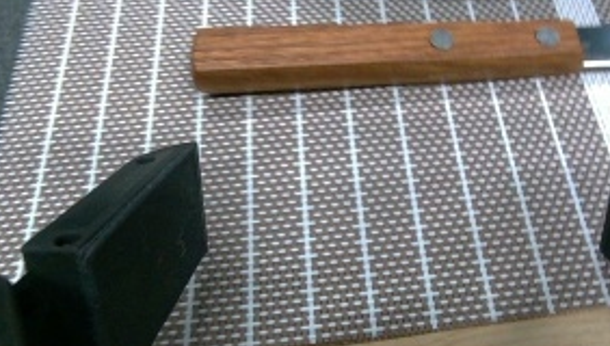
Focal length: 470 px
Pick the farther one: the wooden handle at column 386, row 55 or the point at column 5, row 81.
the point at column 5, row 81
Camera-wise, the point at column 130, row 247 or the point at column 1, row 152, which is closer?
the point at column 130, row 247
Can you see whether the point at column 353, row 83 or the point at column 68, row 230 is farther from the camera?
the point at column 353, row 83
